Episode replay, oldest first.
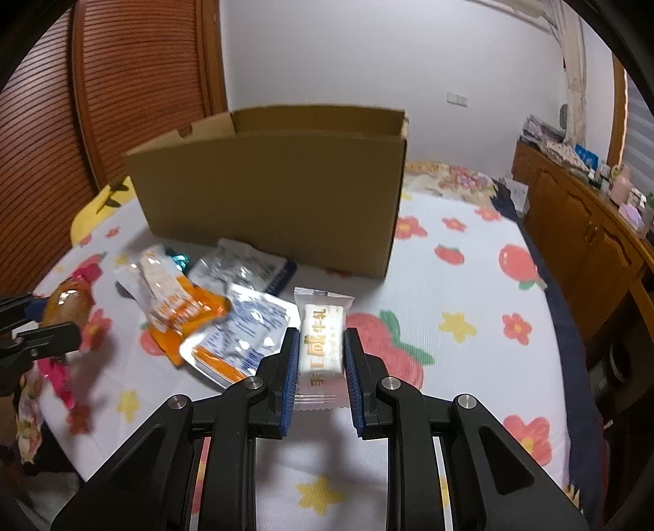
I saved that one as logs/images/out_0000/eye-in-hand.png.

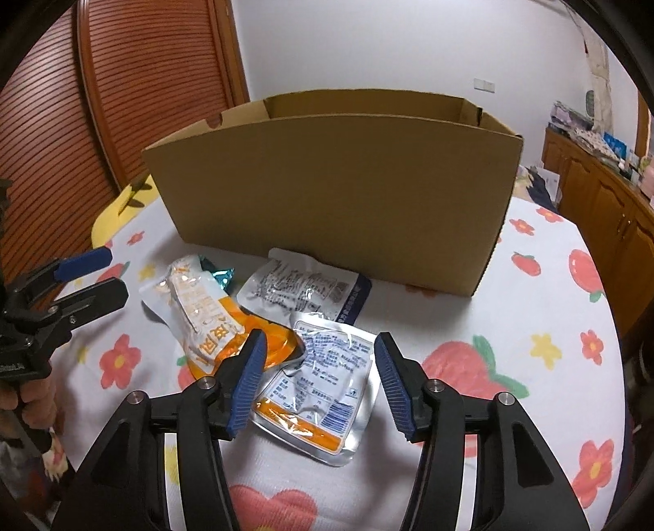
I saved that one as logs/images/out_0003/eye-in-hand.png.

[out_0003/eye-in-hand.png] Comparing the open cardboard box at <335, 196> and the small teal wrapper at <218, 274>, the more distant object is the small teal wrapper.
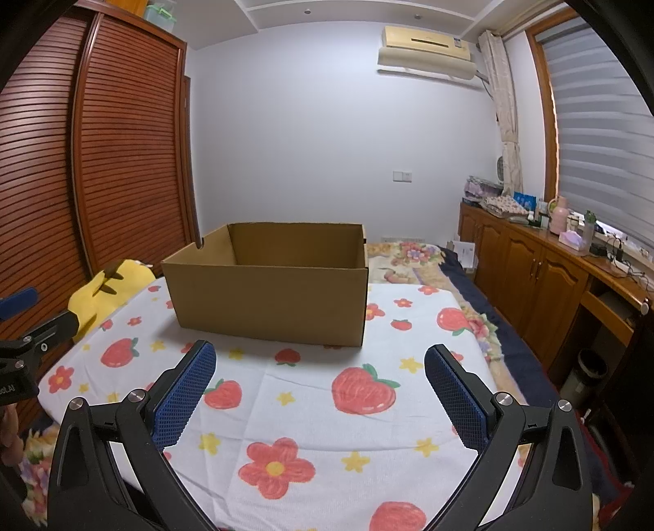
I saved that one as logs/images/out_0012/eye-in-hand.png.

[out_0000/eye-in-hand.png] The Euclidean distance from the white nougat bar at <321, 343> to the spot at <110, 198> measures 84.3 centimetres.
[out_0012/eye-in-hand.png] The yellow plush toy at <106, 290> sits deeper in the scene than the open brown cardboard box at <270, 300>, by 28.6 centimetres.
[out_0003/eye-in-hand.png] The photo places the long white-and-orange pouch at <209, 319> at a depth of 15.7 centimetres.
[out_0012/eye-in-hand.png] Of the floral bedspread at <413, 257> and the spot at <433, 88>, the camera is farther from the spot at <433, 88>.
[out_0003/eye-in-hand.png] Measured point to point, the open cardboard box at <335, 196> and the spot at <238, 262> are 12.1 centimetres apart.
